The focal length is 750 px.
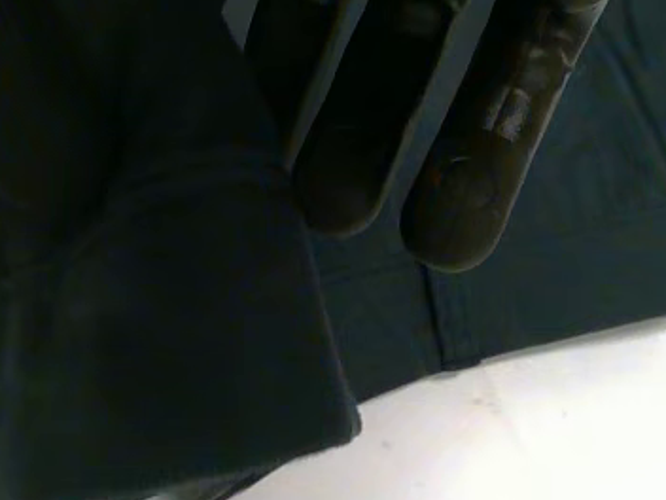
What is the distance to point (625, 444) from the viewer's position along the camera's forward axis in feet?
0.967

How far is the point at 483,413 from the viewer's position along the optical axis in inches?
10.21

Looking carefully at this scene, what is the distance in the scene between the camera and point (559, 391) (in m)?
0.285

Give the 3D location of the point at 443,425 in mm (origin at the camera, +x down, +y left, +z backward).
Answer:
(56, -35, -248)

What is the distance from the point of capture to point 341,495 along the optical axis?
216mm

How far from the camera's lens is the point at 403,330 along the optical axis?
0.249m

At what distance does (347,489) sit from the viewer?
217 millimetres

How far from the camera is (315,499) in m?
0.210

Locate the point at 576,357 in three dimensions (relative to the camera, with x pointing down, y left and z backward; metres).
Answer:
(0.041, -0.091, -0.298)

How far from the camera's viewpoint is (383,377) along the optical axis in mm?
240

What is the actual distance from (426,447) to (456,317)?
4.6cm

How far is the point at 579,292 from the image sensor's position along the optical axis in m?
0.294

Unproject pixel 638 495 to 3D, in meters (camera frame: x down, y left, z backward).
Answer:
(0.089, -0.109, -0.287)
